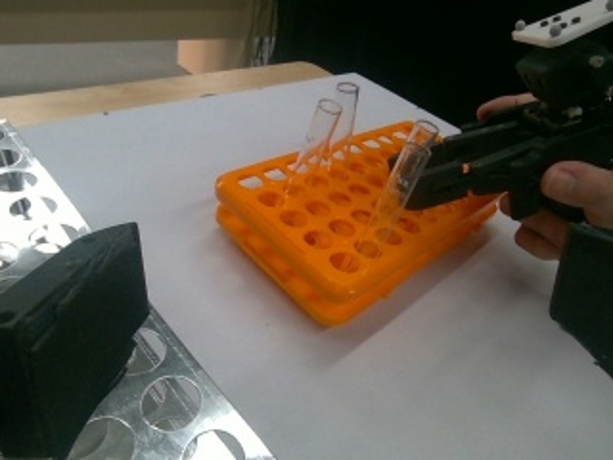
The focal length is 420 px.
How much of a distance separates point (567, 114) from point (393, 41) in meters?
1.188

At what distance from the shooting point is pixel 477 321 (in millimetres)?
297

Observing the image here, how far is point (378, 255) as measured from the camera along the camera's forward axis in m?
0.253

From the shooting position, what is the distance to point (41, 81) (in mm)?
1844

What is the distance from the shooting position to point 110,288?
74 mm

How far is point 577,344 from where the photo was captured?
299 mm

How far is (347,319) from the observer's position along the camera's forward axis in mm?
249

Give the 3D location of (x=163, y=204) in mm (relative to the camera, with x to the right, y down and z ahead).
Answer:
(-110, -20, 320)

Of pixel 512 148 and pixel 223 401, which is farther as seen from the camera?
pixel 512 148

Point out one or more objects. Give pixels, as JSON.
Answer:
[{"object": "tilted glass tube", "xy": [401, 181]}]

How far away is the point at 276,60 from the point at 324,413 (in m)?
1.507

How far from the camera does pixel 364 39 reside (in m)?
1.395

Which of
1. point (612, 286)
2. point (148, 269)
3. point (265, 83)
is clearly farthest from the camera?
point (265, 83)

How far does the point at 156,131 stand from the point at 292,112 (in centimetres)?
16.8

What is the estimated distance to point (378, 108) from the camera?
0.564 m

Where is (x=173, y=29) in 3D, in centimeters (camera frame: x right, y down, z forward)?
(-53.6, -80.6, 165.5)

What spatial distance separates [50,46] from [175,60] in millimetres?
630

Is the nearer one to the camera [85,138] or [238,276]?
[238,276]
